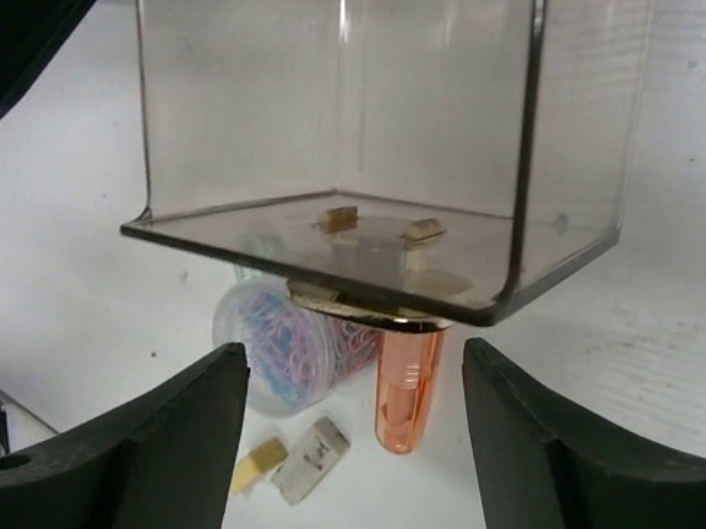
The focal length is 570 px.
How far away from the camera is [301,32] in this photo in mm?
258

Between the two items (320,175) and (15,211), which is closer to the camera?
(320,175)

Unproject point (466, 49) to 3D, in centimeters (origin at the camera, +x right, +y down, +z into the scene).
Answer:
(4.3, -8.1, 21.5)

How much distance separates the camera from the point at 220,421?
0.12 m

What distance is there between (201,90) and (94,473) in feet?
0.87

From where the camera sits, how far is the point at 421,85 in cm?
22.8

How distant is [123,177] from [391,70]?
20.2 cm

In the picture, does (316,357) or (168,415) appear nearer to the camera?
(168,415)

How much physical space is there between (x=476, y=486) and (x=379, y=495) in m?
0.06

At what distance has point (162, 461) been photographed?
9.1 cm

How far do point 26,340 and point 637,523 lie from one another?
53.0 cm

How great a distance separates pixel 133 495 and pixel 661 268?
175 mm

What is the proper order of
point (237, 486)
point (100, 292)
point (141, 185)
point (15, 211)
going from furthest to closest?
1. point (15, 211)
2. point (100, 292)
3. point (141, 185)
4. point (237, 486)

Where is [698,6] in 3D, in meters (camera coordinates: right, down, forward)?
(0.104, -0.078, 0.169)

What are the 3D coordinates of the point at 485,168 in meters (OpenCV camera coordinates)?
(0.051, -0.037, 0.219)

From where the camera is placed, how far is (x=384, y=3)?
23.1 cm

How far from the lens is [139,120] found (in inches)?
13.36

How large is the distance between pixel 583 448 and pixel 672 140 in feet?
0.46

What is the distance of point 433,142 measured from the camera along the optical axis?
23.0 centimetres

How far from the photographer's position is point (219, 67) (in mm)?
293

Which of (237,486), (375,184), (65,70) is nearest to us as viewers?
(375,184)

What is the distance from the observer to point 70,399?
45.9cm

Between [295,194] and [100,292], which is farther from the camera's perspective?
[100,292]
